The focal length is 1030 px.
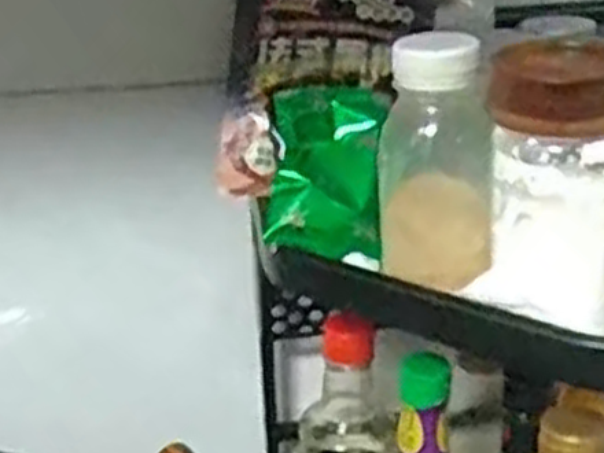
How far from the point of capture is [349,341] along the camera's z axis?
684 millimetres

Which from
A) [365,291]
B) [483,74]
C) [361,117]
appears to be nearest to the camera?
[483,74]

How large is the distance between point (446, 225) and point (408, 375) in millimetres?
145

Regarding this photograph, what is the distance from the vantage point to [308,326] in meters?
0.700

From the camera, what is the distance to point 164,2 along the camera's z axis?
735mm

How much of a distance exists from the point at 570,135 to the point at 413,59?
0.277ft

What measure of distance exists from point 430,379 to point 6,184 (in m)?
0.375

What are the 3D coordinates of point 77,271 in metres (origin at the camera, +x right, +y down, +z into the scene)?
(-0.204, 0.041, 0.933)

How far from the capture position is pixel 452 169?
50.1 cm

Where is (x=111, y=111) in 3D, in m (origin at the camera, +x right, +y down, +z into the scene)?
(-0.135, -0.082, 0.728)

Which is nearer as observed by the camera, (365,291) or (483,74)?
(483,74)

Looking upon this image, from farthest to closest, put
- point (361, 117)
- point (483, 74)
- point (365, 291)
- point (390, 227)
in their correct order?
1. point (365, 291)
2. point (361, 117)
3. point (390, 227)
4. point (483, 74)

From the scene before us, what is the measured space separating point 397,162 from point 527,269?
0.085 meters

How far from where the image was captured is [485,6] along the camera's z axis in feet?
2.016

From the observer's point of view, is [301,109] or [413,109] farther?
[301,109]

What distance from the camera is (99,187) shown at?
0.798m

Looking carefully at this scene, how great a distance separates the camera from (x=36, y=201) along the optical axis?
0.838 metres

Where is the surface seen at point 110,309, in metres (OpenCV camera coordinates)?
(-0.182, 0.079, 0.976)

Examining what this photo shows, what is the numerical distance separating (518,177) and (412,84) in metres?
0.071

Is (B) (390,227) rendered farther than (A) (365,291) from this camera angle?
No

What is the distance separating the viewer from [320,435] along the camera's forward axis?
72.5 centimetres

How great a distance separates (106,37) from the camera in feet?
2.365

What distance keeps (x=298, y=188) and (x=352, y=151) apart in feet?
0.131
